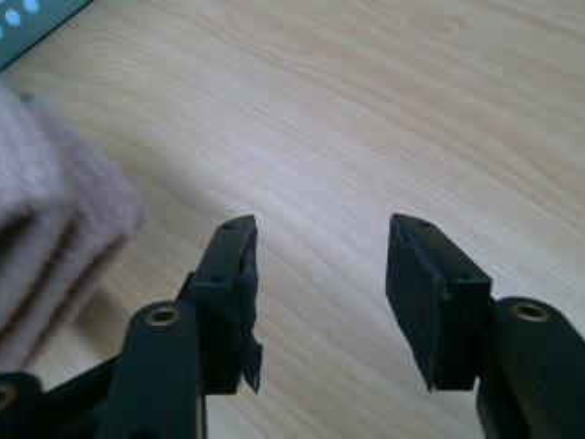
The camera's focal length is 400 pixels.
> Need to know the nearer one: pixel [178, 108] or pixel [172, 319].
Pixel [172, 319] is nearer the lens.
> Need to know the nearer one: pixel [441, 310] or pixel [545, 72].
Pixel [441, 310] is nearer the lens.
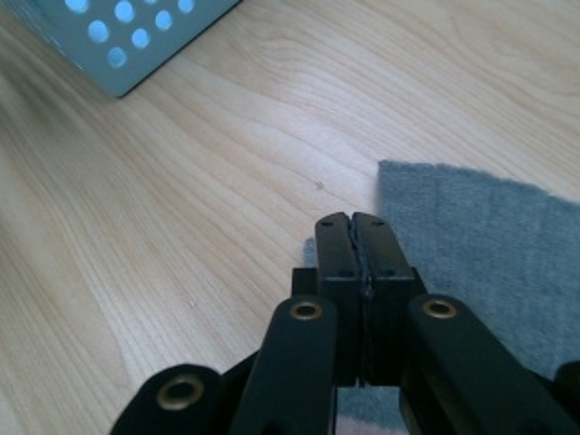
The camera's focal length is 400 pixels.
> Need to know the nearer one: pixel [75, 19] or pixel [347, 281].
Pixel [347, 281] is nearer the lens.
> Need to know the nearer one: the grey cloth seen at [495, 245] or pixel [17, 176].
The grey cloth seen at [495, 245] is nearer the lens.
